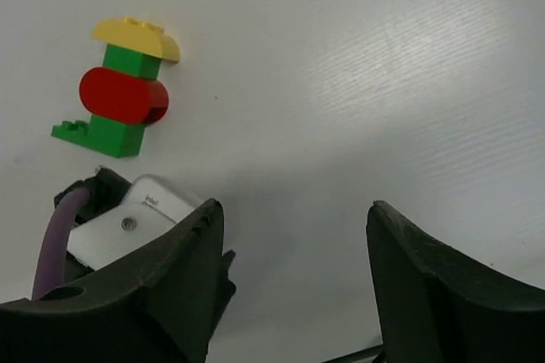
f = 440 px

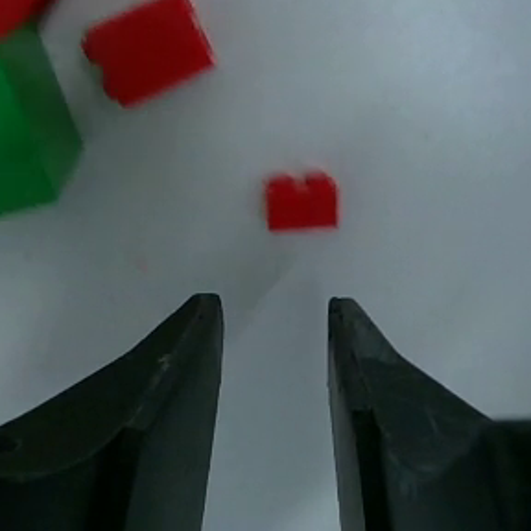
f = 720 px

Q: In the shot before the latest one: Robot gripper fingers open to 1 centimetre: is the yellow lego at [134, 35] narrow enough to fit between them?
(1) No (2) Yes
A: (1)
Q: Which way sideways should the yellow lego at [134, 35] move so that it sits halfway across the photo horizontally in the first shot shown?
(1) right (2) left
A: (1)
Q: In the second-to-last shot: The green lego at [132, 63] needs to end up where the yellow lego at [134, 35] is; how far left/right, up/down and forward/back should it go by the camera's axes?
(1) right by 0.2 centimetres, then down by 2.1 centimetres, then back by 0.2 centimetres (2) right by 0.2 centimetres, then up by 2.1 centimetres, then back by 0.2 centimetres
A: (2)
